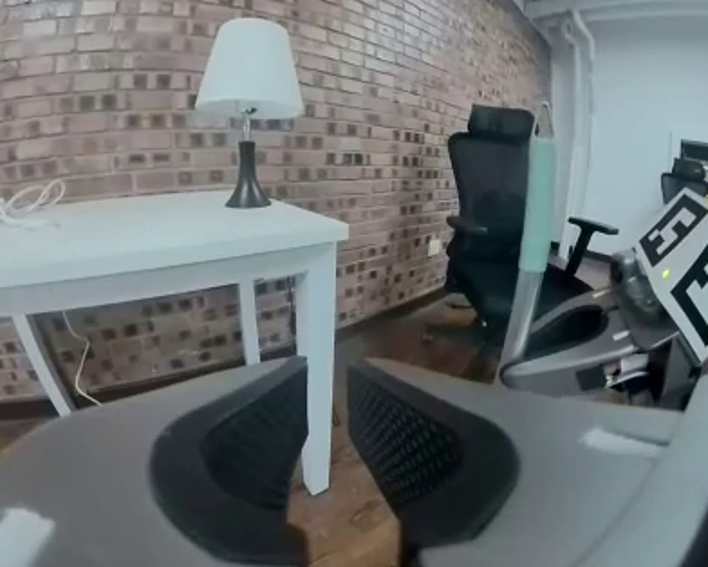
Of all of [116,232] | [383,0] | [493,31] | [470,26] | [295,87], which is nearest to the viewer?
[116,232]

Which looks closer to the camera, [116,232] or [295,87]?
[116,232]

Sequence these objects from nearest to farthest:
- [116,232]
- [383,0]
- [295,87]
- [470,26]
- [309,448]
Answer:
[116,232]
[295,87]
[309,448]
[383,0]
[470,26]

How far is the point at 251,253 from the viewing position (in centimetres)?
35.0

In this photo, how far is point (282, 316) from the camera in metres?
1.12

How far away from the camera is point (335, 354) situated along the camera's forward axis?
1.28 m

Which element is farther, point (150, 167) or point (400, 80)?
point (400, 80)

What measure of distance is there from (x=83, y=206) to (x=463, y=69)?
1.91 m

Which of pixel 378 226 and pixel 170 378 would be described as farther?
pixel 378 226

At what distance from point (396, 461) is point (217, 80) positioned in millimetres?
530

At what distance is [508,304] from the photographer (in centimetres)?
84.3

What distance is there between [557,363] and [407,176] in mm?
1242

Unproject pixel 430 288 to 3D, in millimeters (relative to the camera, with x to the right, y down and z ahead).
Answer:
(484, 36, 1717)

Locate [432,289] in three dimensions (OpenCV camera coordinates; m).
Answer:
(0.501, 0.048, 1.737)

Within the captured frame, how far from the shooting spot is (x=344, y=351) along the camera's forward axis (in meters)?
1.31

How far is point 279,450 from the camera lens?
0.314 feet

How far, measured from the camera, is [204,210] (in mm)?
472

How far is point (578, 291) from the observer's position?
35.37 inches

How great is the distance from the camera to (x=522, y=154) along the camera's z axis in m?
1.10

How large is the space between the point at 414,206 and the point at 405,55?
0.77m

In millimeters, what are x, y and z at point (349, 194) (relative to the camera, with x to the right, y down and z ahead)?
(-16, -375, 1097)

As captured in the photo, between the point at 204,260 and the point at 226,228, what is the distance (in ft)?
0.27

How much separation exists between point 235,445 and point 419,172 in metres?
1.43
